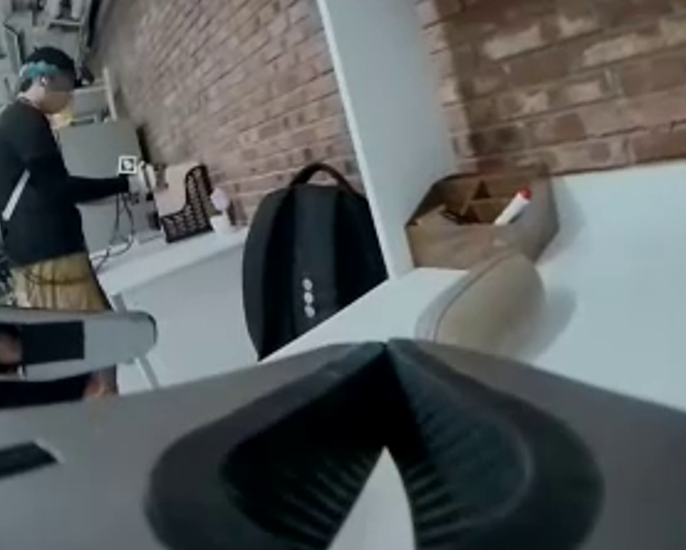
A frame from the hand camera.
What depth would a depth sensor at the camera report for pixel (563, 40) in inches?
Estimated at 18.6 inches.

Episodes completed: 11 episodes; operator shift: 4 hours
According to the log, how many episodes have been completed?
The log states that 11 episodes have been completed.

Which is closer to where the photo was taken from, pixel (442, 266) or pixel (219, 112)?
Looks like pixel (442, 266).

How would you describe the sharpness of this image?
The image is somewhat soft and blurry, with little fine detail visible.

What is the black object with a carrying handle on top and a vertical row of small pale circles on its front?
It is a black backpack.

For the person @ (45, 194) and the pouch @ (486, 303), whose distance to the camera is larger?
The person lies farther out.

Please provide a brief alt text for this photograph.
A tilted view from a gripper shows white desks along a brick wall, with a black backpack and a person standing in the background.

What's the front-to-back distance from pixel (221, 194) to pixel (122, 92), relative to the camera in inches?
Pixel (122, 92) sits 36.9 inches further back.

